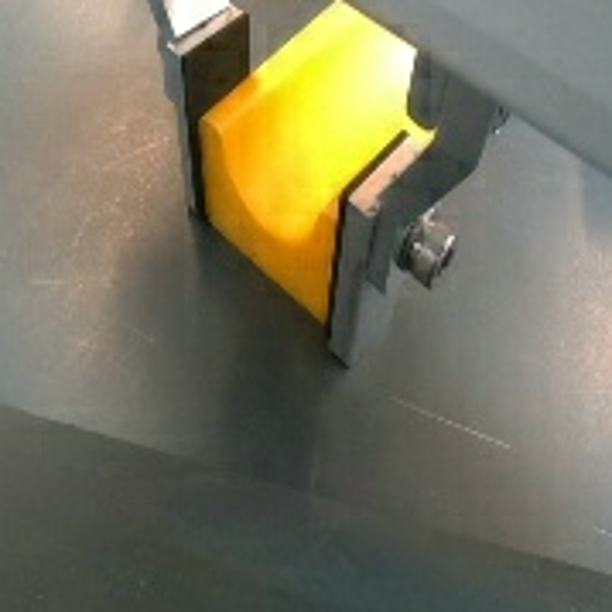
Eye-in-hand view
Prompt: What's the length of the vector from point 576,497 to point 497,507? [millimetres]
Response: 18 millimetres

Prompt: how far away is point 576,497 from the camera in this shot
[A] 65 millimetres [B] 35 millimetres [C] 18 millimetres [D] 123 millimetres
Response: D

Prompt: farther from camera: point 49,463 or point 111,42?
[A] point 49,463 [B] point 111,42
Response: B

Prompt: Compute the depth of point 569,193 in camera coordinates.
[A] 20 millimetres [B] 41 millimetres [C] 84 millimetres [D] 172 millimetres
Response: D

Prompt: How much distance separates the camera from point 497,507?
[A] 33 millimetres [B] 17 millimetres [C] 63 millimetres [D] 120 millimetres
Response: D

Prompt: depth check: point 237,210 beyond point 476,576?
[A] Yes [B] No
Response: A

